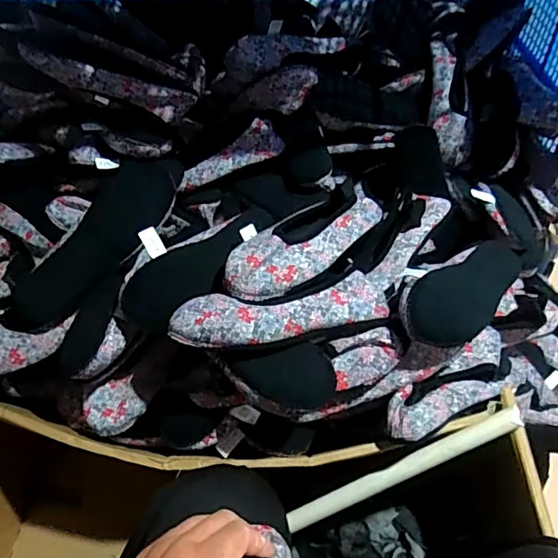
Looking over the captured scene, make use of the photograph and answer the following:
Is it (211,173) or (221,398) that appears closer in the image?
(221,398)

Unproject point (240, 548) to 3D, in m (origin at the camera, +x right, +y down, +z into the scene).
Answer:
(-0.026, 0.179, 0.342)

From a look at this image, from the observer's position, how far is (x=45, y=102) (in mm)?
801

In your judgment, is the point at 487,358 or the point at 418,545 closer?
the point at 487,358

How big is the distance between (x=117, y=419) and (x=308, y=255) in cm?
31.3

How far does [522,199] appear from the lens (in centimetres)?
86.5

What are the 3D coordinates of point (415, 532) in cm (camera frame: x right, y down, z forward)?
(19.7, 36.8, 74.5)

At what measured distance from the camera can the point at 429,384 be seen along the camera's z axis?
2.097 ft

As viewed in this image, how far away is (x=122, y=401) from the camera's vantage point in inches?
25.54

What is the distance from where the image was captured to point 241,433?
0.64m

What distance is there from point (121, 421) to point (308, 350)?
255 mm

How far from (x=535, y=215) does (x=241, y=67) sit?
0.55 metres

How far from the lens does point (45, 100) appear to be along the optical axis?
0.80m

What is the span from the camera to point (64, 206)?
765 millimetres

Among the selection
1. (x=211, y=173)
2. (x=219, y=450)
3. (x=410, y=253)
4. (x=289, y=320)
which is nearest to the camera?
(x=289, y=320)

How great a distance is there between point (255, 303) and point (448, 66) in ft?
2.00

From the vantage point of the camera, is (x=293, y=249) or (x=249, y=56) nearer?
(x=293, y=249)

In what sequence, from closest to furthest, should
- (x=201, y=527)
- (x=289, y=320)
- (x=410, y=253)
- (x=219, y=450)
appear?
(x=201, y=527) < (x=289, y=320) < (x=219, y=450) < (x=410, y=253)

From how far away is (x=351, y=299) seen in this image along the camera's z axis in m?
0.61

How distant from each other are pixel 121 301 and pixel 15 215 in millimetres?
288

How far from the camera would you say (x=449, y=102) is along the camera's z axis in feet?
2.92

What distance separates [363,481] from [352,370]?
0.16m

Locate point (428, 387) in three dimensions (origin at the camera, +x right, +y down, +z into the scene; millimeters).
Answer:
(185, 135, 639)
